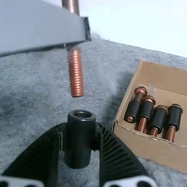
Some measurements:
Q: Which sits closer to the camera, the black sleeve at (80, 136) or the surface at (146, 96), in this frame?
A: The black sleeve at (80, 136).
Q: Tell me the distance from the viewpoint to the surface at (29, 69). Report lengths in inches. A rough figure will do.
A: 14 inches.
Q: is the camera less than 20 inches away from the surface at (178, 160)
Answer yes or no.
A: Yes.
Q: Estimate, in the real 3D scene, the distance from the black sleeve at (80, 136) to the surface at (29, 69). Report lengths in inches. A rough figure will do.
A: 11 inches.
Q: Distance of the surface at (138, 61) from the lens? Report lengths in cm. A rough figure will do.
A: 41 centimeters.
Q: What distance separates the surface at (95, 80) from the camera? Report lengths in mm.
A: 343 millimeters.
